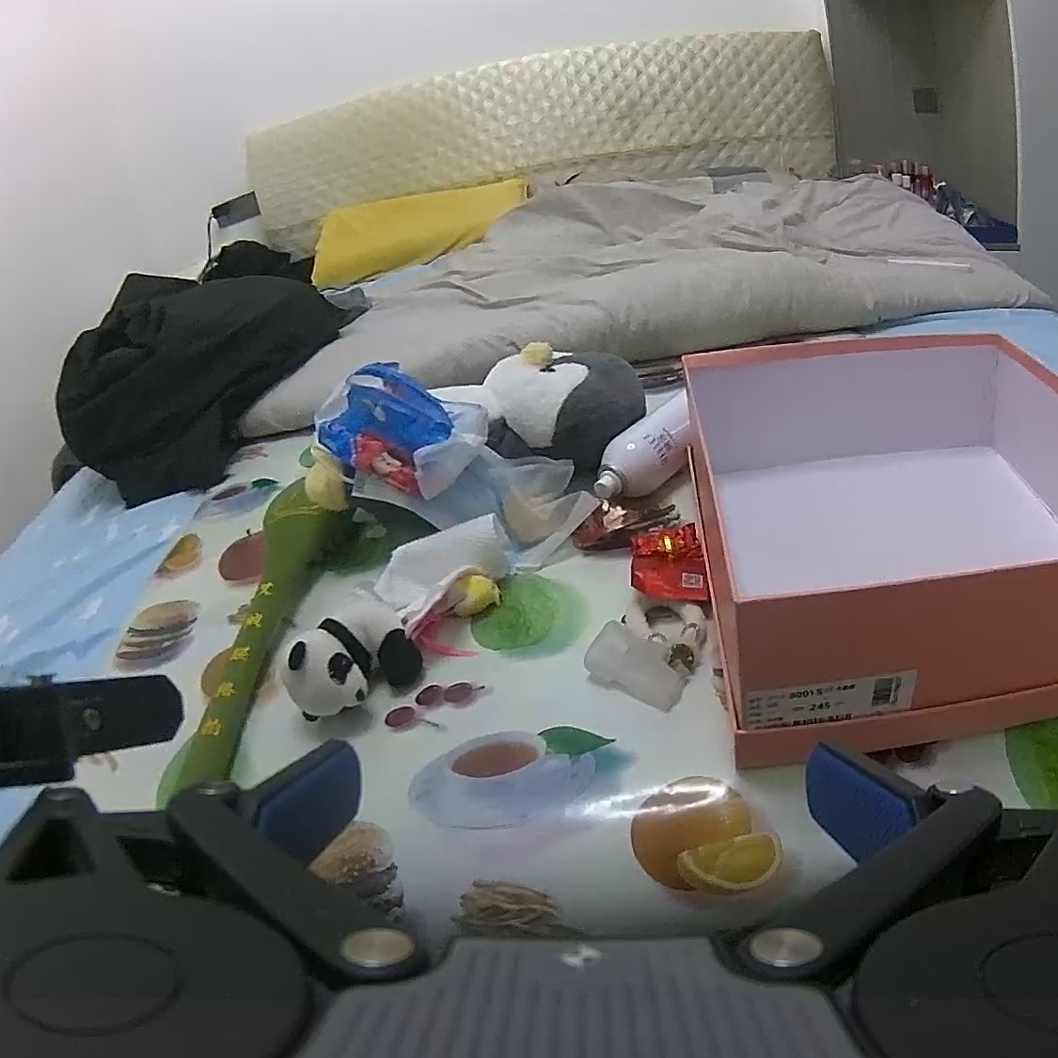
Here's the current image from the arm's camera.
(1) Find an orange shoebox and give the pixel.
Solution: (959,629)
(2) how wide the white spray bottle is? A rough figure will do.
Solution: 60 mm
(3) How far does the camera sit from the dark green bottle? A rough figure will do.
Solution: I can't tell, because I don't see any dark green bottle.
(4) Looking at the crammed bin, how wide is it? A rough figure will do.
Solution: I can't spot any crammed bin.
